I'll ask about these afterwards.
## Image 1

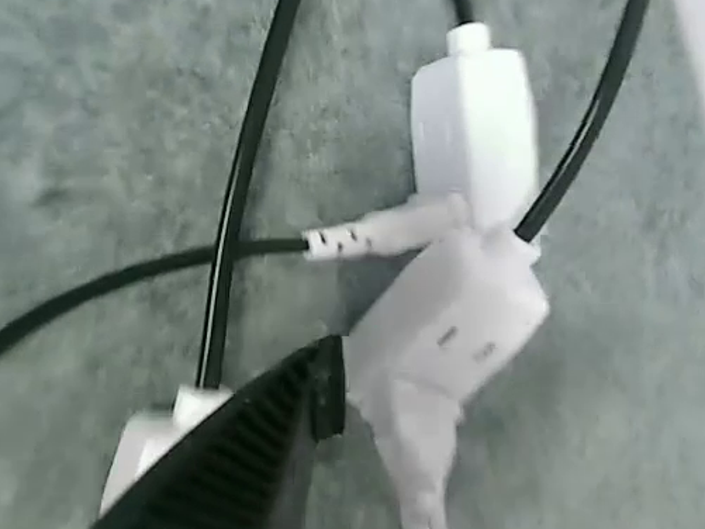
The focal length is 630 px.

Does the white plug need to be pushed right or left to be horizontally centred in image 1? Left
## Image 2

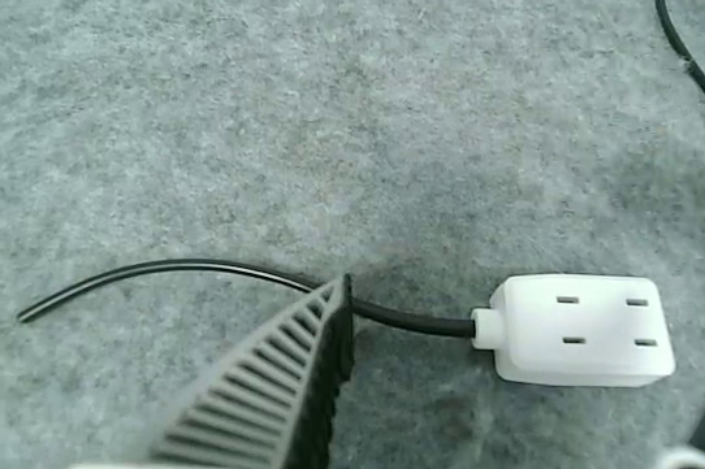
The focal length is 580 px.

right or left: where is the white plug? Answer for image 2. Right
